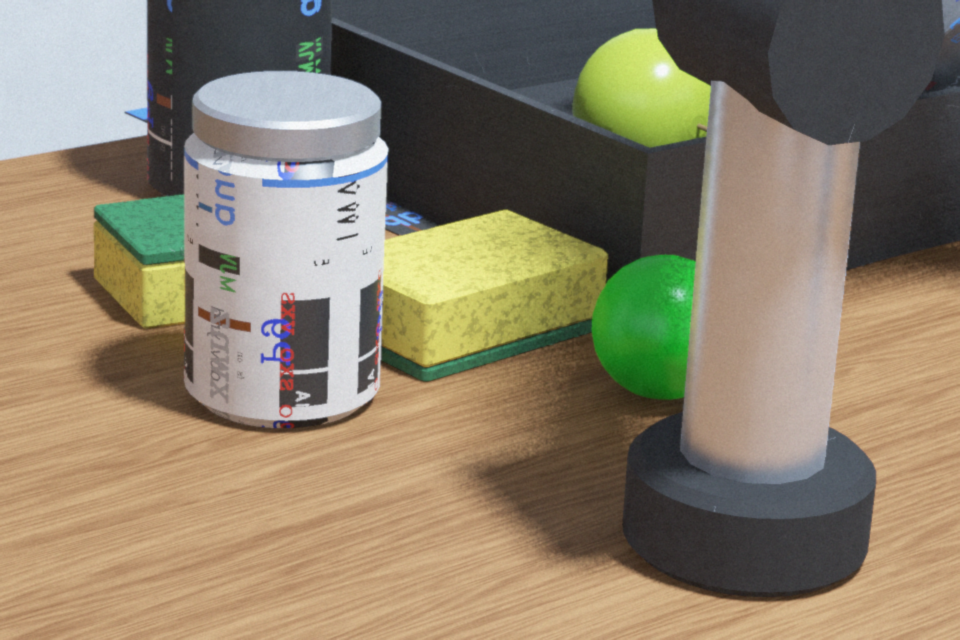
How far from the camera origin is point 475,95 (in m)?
1.084

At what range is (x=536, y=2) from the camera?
4.333 feet

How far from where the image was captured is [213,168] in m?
0.873

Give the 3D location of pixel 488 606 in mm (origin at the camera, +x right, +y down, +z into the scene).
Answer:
(3, 93, 786)

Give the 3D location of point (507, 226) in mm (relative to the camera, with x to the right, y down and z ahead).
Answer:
(12, -40, 1025)

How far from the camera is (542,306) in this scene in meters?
0.985

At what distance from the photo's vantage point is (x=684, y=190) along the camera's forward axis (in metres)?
1.016

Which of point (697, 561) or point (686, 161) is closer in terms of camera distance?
point (697, 561)

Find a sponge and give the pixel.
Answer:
(484, 293)

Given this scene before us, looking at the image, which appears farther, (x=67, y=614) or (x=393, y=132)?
(x=393, y=132)

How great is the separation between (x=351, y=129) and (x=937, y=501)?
252 millimetres

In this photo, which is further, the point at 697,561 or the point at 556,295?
the point at 556,295

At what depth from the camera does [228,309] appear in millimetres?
889

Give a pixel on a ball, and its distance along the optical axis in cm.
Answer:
(647, 325), 91.8 cm

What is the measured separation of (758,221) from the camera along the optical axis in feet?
2.521

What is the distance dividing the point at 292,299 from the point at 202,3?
0.249m

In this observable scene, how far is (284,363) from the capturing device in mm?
892

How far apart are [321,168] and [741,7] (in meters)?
0.195

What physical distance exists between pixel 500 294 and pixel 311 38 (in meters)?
0.203
